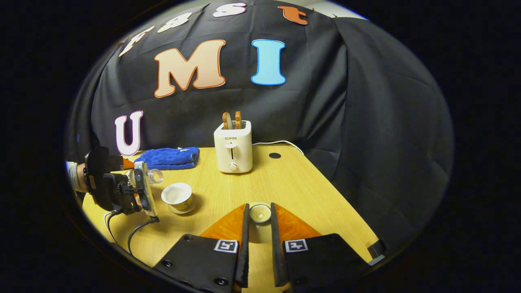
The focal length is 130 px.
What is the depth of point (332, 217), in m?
0.24
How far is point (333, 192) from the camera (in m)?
0.33
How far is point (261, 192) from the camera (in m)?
0.36
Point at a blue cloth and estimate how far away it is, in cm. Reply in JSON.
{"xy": [163, 159], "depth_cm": 47.6}
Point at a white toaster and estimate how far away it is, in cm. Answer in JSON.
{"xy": [232, 139], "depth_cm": 39.6}
